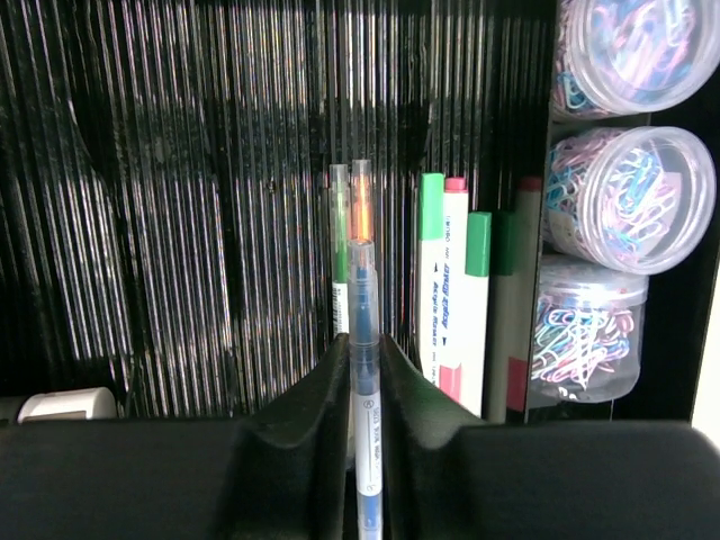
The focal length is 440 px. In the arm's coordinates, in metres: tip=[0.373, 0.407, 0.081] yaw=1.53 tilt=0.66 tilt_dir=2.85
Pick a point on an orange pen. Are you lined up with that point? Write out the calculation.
Orange pen: pixel (361, 208)
Going straight down, the gripper lands at: (342, 286)
Gap right in the picture ≈ 0.009 m
Gap up in the picture ≈ 0.035 m
Picture right, in the arm's axes = (cos(yaw), sin(yaw)) = (cos(1.53), sin(1.53)) = (0.041, 0.999)
Picture up, in the arm's axes = (-sin(yaw), cos(yaw)) = (-0.999, 0.041)
Move = gap right * picture right + gap up * picture up = 0.009 * (0.041, 0.999) + 0.035 * (-0.999, 0.041) = (-0.035, 0.010) m
New position = tip + move = (0.373, 0.407) + (-0.035, 0.010) = (0.338, 0.417) m
Distance to move = sqrt((-0.035)^2 + 0.010^2) = 0.036 m
Lined up (within 0.02 m)? 0.036 >= 0.02, so no
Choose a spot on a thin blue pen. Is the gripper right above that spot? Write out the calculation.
Thin blue pen: pixel (362, 305)
Going straight down, the gripper lands at: (342, 286)
Gap right in the picture ≈ -0.002 m
Gap up in the picture ≈ 0.012 m (measured in the arm's xy plane; from this camera angle, the point appears below the landing spot)
Picture right, in the arm's axes = (cos(yaw), sin(yaw)) = (cos(1.53), sin(1.53)) = (0.041, 0.999)
Picture up, in the arm's axes = (-sin(yaw), cos(yaw)) = (-0.999, 0.041)
Move = gap right * picture right + gap up * picture up = -0.002 * (0.041, 0.999) + 0.012 * (-0.999, 0.041) = (-0.012, -0.002) m
New position = tip + move = (0.373, 0.407) + (-0.012, -0.002) = (0.361, 0.405) m
Distance to move = sqrt((-0.012)^2 + (-0.002)^2) = 0.012 m
Lined up (within 0.02 m)? 0.012 < 0.02, so yes
